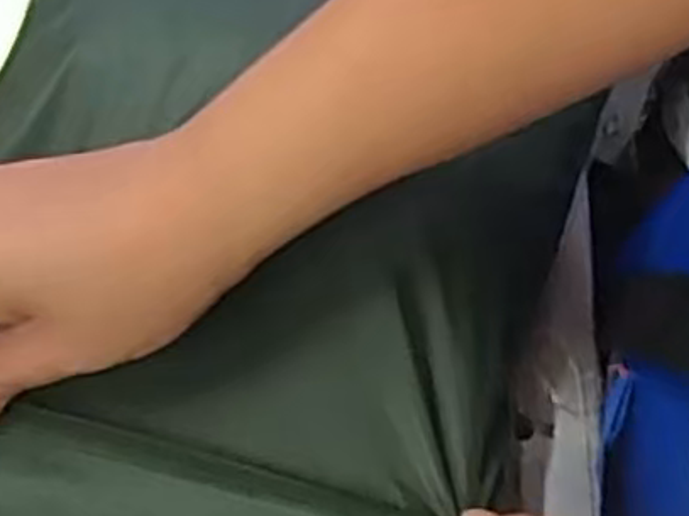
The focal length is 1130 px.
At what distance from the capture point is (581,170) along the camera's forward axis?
425 mm

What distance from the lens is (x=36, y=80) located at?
41.6 cm

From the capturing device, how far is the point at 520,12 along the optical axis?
30.4cm

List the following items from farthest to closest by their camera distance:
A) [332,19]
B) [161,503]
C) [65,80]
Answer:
[65,80], [161,503], [332,19]

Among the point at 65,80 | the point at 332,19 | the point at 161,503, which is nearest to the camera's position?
the point at 332,19

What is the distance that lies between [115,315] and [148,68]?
0.119 metres

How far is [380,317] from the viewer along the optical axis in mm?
376

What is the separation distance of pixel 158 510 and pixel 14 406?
0.059 m

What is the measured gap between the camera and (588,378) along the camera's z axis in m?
0.440

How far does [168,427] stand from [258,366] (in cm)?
3.5

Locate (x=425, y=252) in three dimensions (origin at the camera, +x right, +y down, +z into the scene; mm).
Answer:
(28, -2, 385)

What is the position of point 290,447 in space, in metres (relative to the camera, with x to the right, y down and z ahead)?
(-0.017, 0.061, 0.363)

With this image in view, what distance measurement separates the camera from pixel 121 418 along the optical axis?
1.198ft

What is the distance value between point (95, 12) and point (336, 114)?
15.0cm

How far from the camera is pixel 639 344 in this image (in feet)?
1.268

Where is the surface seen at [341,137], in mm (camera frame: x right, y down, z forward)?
(-1, -33, 312)

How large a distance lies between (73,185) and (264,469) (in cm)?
10.8

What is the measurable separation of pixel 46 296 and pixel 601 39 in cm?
17.2

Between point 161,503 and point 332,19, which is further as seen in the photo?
point 161,503

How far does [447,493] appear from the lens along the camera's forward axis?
1.180 feet

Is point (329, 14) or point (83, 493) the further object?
point (83, 493)

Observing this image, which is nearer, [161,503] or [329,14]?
[329,14]

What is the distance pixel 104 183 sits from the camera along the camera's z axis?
0.329 m
